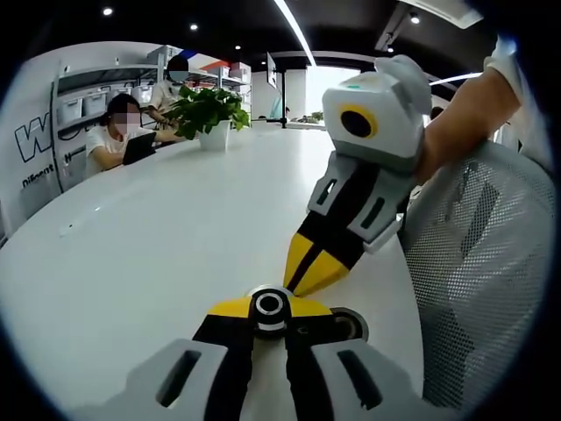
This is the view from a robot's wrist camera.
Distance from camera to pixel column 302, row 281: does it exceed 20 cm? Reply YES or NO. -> NO
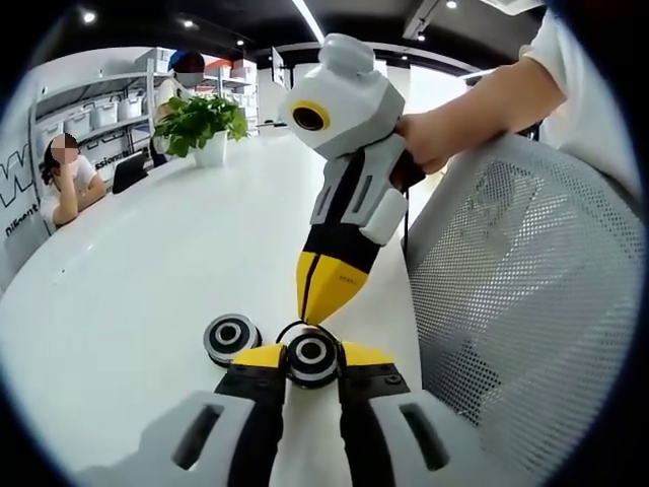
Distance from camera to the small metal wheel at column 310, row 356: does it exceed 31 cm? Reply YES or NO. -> NO
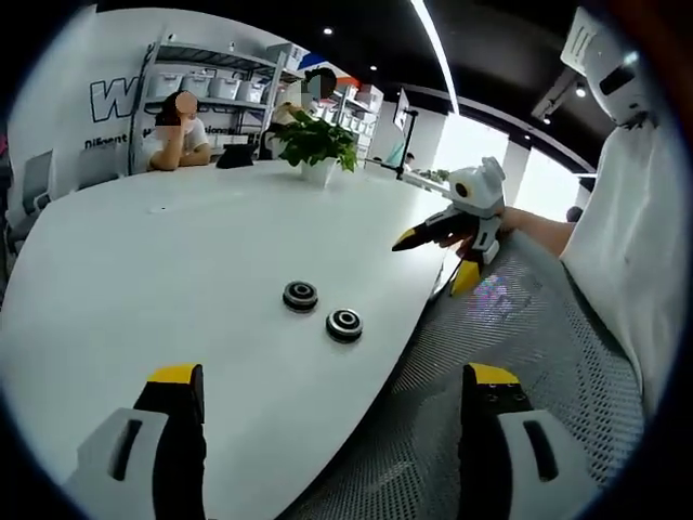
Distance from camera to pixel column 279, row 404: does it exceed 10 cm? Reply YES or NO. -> YES
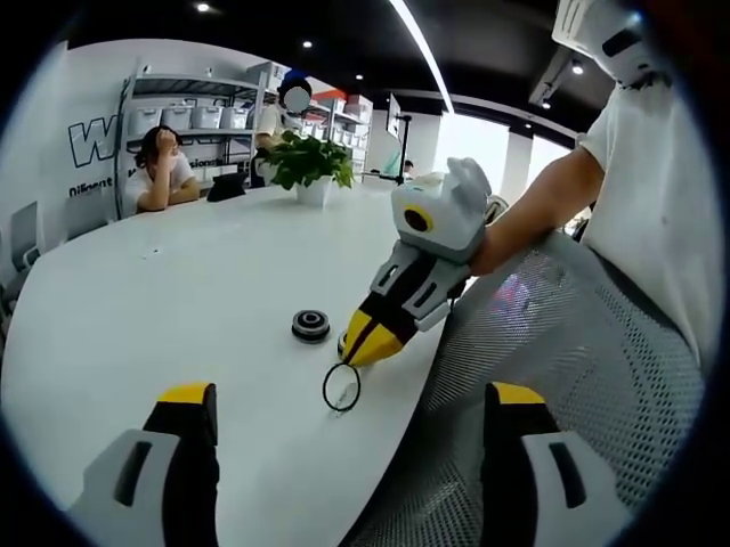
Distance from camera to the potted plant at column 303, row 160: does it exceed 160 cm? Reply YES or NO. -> NO
